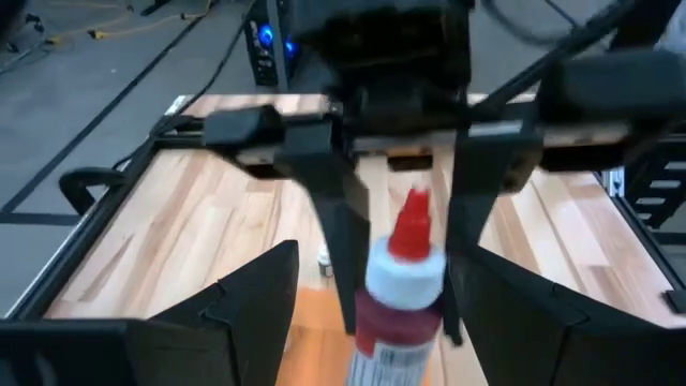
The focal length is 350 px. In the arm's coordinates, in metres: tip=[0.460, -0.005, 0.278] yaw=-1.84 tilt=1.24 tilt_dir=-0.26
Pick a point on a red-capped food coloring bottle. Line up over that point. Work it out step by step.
Red-capped food coloring bottle: pixel (399, 312)
Going straight down, the gripper lands at: (376, 281)
Offset right in the image ≈ 0.007 m
Offset up in the image ≈ -0.007 m
Image right, in the arm's axes = (cos(yaw), sin(yaw)) = (cos(-1.84), sin(-1.84)) = (-0.266, -0.964)
Image up, in the arm's axes = (-sin(yaw), cos(yaw)) = (0.964, -0.266)
Move = offset right × image right + offset up × image up = 0.007 × (-0.266, -0.964) + (-0.007) × (0.964, -0.266) = (-0.009, -0.005) m
Goal = tip + move = (0.460, -0.005) + (-0.009, -0.005) = (0.451, -0.010) m
Length of the move = √((-0.009)² + (-0.005)²) = 0.010 m
Already lined up (within 0.02 m)? 0.010 < 0.02, so yes
